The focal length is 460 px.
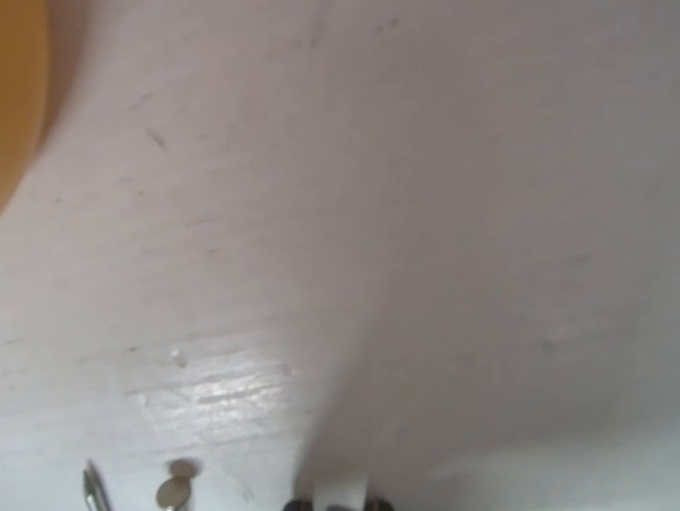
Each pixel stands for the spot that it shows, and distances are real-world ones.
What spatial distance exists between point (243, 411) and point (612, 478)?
6.5 centimetres

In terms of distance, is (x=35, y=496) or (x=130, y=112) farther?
(x=35, y=496)

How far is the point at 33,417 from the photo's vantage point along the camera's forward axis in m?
0.083

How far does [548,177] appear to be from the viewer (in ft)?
0.206

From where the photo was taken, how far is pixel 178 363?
0.076m

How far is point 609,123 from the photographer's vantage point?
0.197ft

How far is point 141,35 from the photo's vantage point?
0.060 m

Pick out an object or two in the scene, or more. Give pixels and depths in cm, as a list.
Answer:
- desktop (528,145): 6.2 cm

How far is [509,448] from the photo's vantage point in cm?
7.9

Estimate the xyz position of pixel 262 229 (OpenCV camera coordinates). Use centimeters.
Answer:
(-1.2, -0.4, 6.8)

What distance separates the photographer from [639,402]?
7.4 cm

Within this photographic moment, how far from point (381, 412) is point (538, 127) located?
0.048 m

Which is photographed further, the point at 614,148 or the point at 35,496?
the point at 35,496

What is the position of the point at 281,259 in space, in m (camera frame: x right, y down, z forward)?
(-0.009, 0.001, 0.069)

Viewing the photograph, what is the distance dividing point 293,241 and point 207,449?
0.041 m

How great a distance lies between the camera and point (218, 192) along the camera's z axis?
0.067 meters

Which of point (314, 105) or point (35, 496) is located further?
point (35, 496)

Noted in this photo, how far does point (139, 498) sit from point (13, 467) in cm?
2.5
